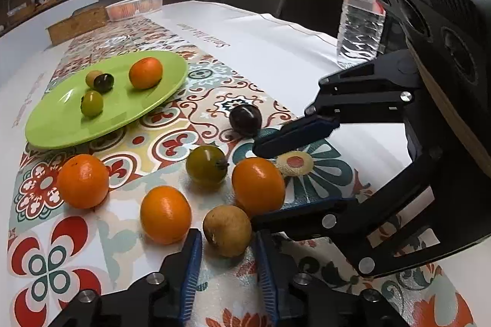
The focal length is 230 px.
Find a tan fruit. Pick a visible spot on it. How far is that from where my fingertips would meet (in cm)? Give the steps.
Where the fingertips would meet: pixel (228, 236), depth ~ 13.1 cm
Tan fruit: pixel (227, 229), depth ~ 11.3 cm
Ahead = object depth - fingertip depth = 11.3 - 13.1 = -1.8 cm
Right of the fingertips ~ 0.0 cm
Down from the fingertips ~ -0.8 cm
Total distance = sqrt(ahead**2 + right**2 + down**2) = sqrt((-1.8)**2 + 0.0**2 + (-0.8)**2) = 2.0 cm
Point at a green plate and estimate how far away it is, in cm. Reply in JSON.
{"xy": [53, 135], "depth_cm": 19.0}
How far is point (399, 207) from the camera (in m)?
0.081
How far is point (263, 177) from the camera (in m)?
0.129
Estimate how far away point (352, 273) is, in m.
0.115
